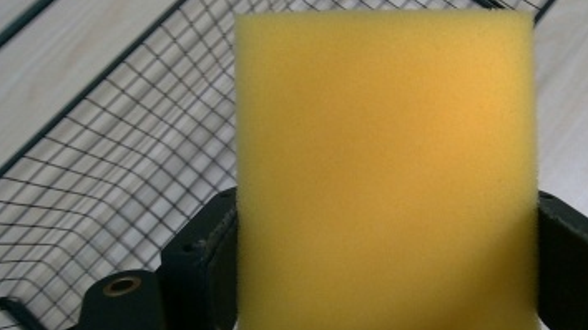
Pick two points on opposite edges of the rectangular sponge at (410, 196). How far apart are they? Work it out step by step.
True span ≈ 6.4 cm
Opposite edges: (238, 198), (535, 195)
Span in pixels = √((535 − 238)² + (198 − 195)²) = 297 px
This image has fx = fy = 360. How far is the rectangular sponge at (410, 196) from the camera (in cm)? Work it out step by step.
Distance = focal length × true span ÷ span in pixels = 360 × 6.4 ÷ 297 = 7.8 cm
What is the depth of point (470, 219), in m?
0.073
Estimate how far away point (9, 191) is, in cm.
24.2
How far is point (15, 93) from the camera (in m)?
0.254
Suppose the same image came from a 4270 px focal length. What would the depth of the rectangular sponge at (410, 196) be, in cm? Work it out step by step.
Distance = focal length × true span ÷ span in pixels = 4270 × 6.4 ÷ 297 = 92.0 cm
